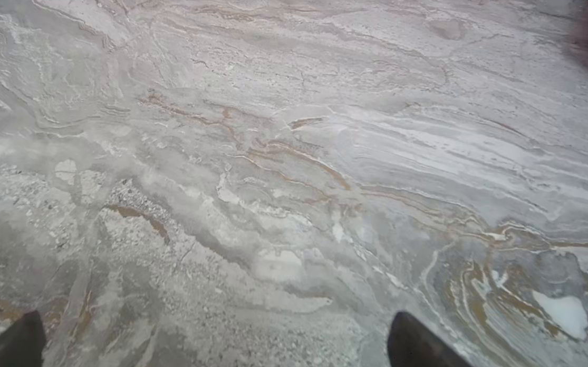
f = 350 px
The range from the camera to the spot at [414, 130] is 250 millimeters.
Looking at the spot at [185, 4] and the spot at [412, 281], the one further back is the spot at [185, 4].
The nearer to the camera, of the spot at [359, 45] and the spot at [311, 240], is the spot at [311, 240].
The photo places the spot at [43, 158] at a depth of 177 millimeters.
